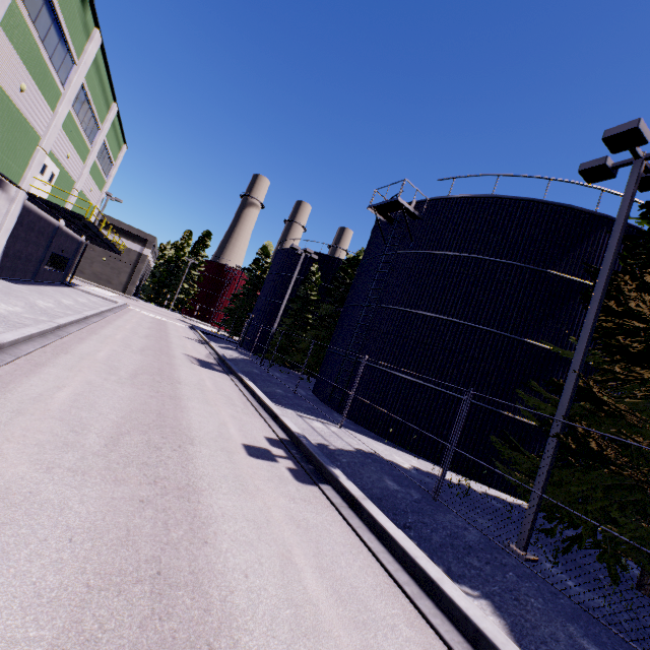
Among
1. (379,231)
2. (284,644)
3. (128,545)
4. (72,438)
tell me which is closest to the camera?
(284,644)

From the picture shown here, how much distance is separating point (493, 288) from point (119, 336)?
17.5m

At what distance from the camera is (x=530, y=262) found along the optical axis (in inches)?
547

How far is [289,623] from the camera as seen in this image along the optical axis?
3381 mm

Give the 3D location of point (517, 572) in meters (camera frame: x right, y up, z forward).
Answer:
(3.73, -4.79, 6.29)

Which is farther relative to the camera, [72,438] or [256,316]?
[256,316]

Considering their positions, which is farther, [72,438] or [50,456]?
[72,438]

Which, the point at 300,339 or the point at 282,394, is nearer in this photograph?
the point at 282,394

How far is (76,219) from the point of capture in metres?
22.0

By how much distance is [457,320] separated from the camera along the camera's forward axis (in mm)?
14406

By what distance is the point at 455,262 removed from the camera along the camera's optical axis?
1516cm

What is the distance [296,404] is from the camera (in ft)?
50.2

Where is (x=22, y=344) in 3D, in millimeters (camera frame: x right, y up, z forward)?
(-8215, -538, 8836)

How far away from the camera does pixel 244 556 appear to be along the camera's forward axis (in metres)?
4.11

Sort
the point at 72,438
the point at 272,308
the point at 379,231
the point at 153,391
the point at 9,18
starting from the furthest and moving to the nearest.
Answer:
the point at 272,308 → the point at 379,231 → the point at 9,18 → the point at 153,391 → the point at 72,438

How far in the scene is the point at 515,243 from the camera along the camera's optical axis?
14219 millimetres

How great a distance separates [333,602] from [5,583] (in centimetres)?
323

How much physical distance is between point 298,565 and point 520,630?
3517 millimetres

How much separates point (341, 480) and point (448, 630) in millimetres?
3280

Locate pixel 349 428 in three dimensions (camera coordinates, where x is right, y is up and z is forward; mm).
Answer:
(1084, -4493, 14164)

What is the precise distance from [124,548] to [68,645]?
1094 mm

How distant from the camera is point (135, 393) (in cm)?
859

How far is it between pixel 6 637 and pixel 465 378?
14.1m
